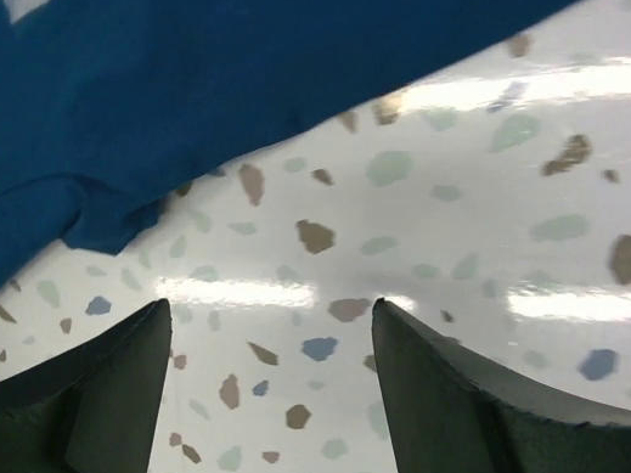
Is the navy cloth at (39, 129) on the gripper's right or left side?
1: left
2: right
1

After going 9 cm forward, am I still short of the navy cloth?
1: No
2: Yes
2

